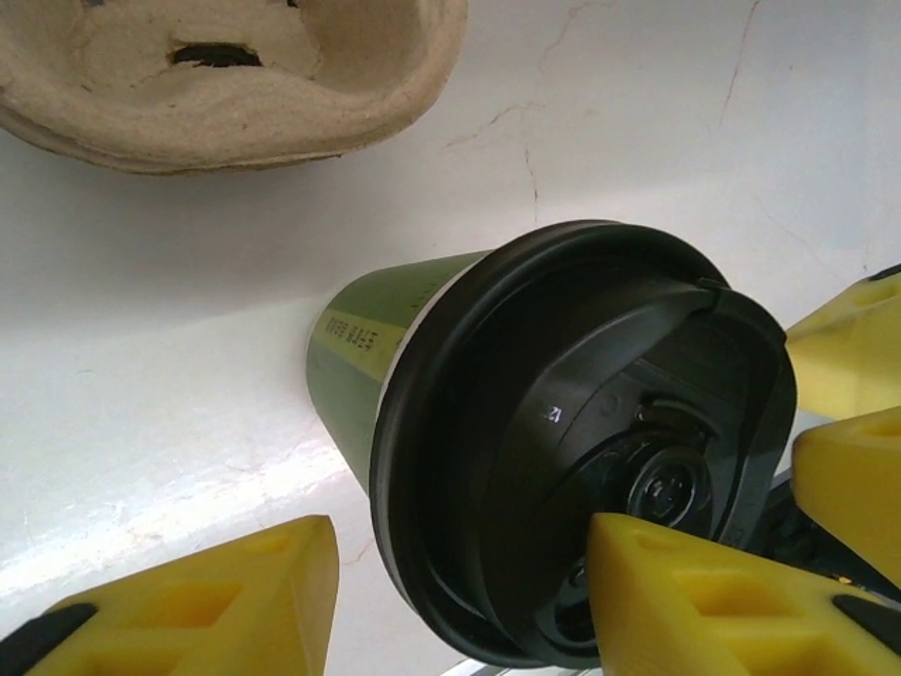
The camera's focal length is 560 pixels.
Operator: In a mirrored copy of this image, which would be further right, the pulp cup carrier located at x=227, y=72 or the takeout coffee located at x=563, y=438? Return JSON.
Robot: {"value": "the pulp cup carrier"}
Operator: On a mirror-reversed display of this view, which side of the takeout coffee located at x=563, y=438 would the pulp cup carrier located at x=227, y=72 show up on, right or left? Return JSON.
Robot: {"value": "right"}
